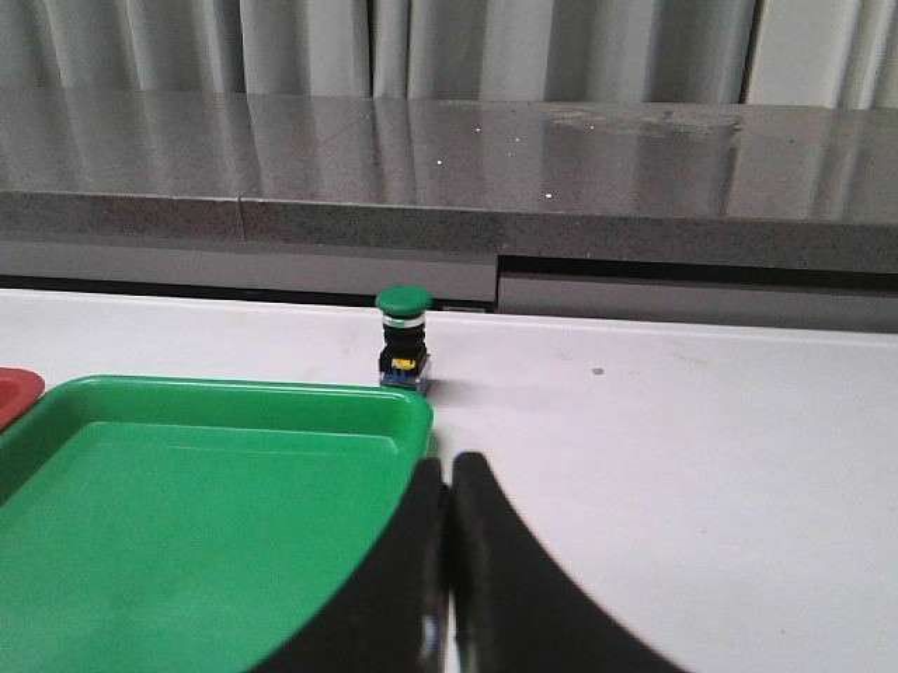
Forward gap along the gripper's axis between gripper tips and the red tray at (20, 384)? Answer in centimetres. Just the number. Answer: 30.2
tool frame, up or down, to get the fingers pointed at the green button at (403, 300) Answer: down
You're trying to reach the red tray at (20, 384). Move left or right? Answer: left
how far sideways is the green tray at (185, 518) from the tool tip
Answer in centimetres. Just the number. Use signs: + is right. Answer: -14.3
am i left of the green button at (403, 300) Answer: no
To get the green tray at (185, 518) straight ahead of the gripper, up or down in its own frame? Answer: down
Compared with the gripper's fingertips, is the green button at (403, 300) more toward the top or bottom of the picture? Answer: top
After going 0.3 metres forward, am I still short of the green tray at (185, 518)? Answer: no
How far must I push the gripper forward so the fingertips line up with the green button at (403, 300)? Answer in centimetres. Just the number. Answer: 33.3
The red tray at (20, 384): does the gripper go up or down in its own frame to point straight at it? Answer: down
